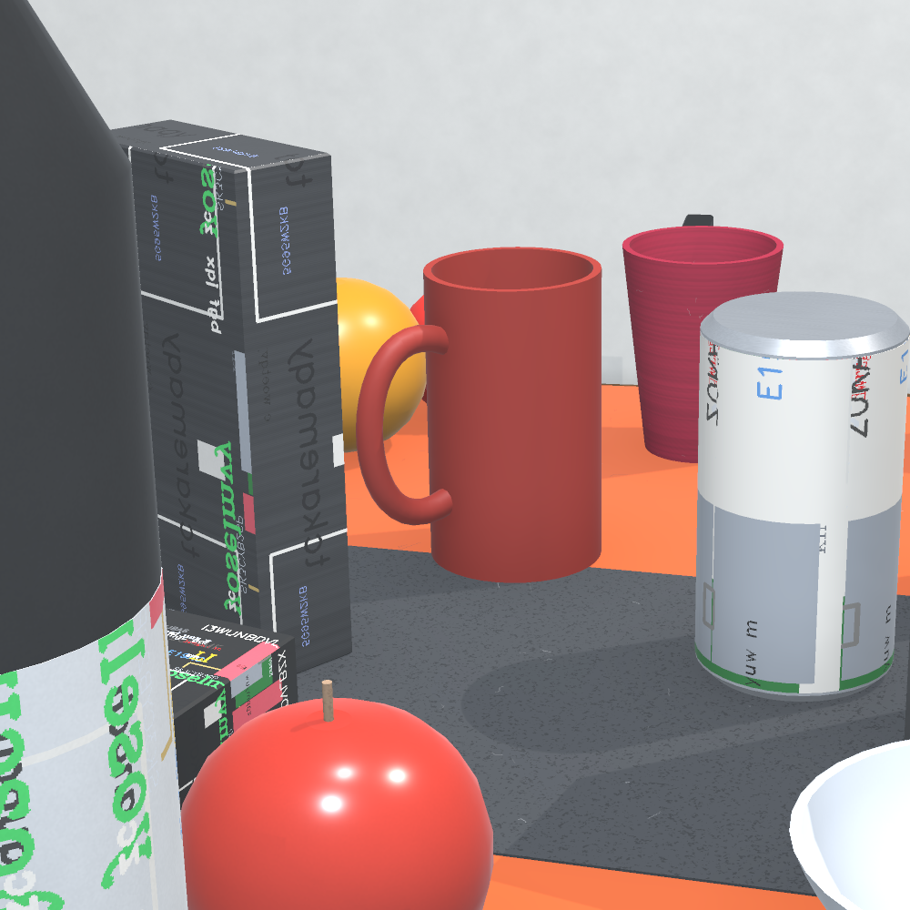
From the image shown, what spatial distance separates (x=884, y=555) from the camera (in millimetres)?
672

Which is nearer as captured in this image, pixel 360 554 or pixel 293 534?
pixel 293 534

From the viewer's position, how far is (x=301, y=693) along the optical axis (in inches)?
27.41

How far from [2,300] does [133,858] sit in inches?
4.37

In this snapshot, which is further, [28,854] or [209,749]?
[209,749]

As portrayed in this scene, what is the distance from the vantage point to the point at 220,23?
158.30 inches

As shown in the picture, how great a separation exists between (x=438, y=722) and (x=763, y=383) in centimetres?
15.0

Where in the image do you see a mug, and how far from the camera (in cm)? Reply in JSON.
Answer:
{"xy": [501, 414], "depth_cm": 75.9}

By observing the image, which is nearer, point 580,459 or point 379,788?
point 379,788

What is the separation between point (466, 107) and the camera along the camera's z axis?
398.9 centimetres

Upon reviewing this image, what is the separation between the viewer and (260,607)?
2.269 ft

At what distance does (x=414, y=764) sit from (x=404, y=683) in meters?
0.20

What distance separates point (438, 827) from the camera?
501 millimetres

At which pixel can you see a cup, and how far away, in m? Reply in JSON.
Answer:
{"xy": [679, 315], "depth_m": 0.874}

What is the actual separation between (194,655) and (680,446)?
35.8 centimetres

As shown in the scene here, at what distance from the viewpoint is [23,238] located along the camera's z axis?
33.7 cm

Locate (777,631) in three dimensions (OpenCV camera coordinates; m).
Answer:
(0.103, 0.057, 0.671)

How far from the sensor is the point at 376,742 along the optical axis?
509 mm

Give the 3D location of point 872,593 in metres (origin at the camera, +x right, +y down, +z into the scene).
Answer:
(0.134, 0.044, 0.672)
